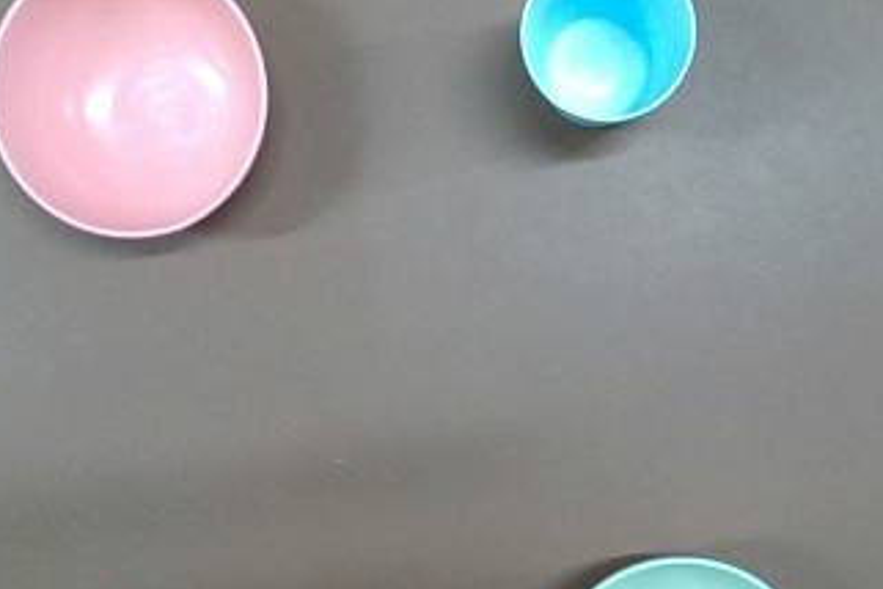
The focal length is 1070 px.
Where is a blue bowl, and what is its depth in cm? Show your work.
Position in the image: (609, 23)
Edges: (521, 35), (694, 35)
Span in the image = 694 - 521 = 173 px
Physical span ≈ 8.2 cm
Distance = focal length × physical span / span in the image = 1070 × 8.2 / 173 = 50.7 cm
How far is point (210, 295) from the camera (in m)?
0.561
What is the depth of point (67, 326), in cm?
56.5
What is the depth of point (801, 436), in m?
0.561
